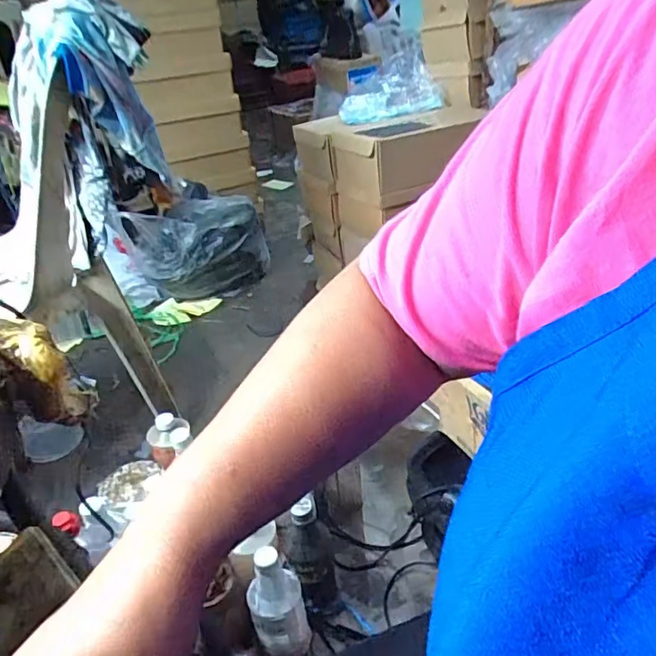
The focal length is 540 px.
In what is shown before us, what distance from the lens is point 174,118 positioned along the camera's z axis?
1656 millimetres

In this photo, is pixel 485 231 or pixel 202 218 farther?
pixel 202 218

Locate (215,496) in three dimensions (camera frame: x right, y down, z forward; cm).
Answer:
(-5.5, 8.3, 26.8)

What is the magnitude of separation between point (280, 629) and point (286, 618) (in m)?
0.015

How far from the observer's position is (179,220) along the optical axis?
1497mm

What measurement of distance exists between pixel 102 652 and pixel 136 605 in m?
0.020

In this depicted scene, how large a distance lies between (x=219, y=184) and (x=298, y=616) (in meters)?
1.433

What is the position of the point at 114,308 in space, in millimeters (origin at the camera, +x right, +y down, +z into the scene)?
(-371, -35, 945)

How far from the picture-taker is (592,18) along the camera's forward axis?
0.199m

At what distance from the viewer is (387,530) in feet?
2.912

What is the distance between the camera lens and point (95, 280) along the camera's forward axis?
3.005 feet

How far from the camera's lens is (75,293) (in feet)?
2.797

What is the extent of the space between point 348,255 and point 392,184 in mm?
255

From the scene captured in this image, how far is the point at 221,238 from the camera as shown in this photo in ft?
5.189

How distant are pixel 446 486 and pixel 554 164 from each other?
625mm

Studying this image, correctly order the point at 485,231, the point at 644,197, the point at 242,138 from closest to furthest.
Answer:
1. the point at 644,197
2. the point at 485,231
3. the point at 242,138

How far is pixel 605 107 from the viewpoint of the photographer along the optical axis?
183mm

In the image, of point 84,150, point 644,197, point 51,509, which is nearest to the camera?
point 644,197

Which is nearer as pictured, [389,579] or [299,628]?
[299,628]

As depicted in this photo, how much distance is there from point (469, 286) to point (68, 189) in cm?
79.0

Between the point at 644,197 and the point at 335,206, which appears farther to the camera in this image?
the point at 335,206

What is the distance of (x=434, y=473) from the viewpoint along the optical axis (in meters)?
0.763

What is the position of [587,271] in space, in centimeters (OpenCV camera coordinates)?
(8.8, -1.9, 18.5)
